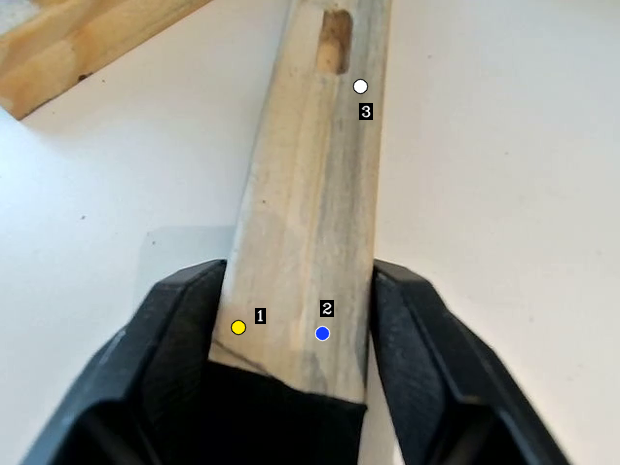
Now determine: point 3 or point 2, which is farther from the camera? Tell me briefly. Point 3, by depth.
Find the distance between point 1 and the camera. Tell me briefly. Approximately 78 mm.
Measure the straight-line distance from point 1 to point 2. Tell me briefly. Straight line: 23 mm.
